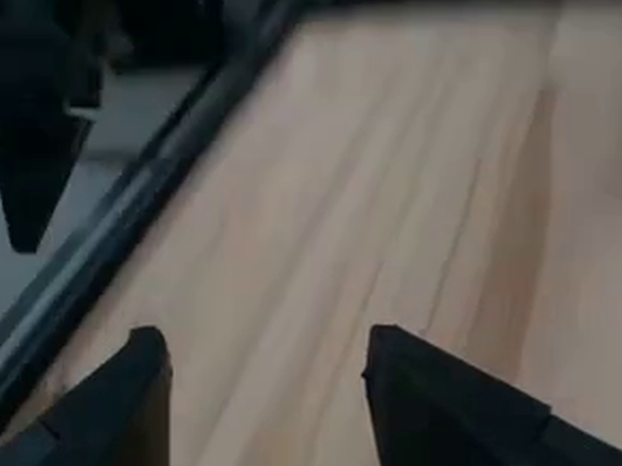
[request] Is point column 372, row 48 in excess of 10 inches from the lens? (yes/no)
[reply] yes
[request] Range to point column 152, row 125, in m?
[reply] 2.317 meters
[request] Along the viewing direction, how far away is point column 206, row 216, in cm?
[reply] 52.2 centimeters
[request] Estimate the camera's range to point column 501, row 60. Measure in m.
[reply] 0.591 meters
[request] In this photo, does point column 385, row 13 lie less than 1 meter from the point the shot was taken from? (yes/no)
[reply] yes
